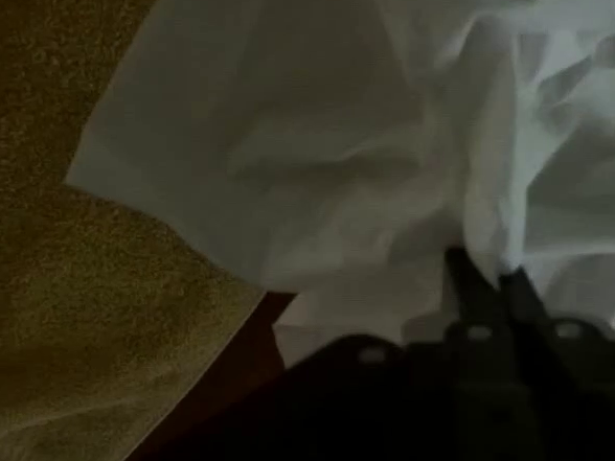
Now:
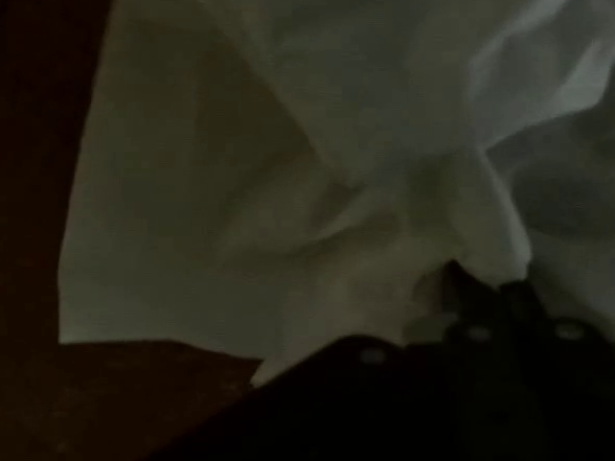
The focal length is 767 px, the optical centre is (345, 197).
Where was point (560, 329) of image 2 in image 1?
on the gripper
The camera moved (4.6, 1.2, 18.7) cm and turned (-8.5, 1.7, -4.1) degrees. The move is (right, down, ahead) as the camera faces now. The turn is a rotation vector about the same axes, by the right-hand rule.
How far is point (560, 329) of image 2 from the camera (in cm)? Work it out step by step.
In image 1: it moves with the camera, so can't triangulate
Estimated depth ~ 12.7 cm
